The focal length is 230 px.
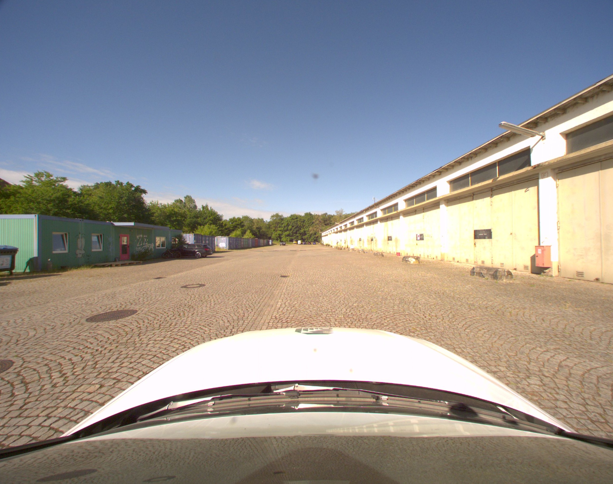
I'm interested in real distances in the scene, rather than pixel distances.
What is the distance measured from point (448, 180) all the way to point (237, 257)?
20.0 meters

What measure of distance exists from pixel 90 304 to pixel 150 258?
60.6ft

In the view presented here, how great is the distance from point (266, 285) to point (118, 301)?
4.12 meters

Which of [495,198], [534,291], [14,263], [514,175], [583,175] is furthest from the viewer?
[14,263]

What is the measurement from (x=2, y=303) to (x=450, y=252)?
1822 centimetres

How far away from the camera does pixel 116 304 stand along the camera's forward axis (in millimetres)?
5757

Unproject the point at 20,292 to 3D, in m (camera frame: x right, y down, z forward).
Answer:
(-9.47, 1.67, 7.50)

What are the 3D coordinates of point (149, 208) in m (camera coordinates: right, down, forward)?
(-37.21, -7.46, 53.01)

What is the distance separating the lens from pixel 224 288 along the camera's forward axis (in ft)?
24.4

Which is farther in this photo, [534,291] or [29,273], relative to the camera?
[29,273]

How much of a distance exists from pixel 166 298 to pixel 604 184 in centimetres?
1284

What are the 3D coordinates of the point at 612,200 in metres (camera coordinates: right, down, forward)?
(8.50, -1.11, 6.45)

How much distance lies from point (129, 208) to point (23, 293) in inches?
1838

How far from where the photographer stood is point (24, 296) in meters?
6.97

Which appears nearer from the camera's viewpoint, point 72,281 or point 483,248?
point 72,281

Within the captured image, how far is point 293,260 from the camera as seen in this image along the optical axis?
1997 cm

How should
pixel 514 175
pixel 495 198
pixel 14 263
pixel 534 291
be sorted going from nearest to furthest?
pixel 534 291, pixel 514 175, pixel 495 198, pixel 14 263

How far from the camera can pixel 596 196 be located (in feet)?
22.4

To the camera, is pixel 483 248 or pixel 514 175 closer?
pixel 514 175

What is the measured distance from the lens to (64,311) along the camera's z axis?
5.29m

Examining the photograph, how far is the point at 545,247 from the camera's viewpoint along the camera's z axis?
8.00 metres

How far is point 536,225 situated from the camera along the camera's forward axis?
8.66m

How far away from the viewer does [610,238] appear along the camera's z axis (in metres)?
6.54
